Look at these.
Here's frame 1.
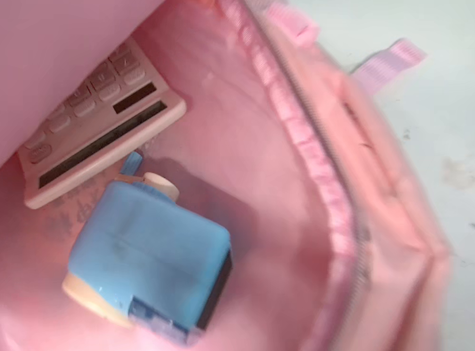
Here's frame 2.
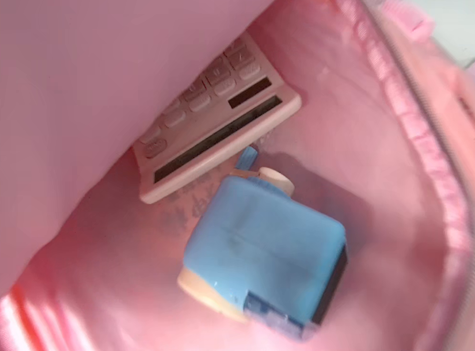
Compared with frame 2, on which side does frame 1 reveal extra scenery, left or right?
Right.
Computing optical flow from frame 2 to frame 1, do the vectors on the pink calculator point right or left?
Left.
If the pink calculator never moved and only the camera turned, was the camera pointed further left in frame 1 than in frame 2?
No.
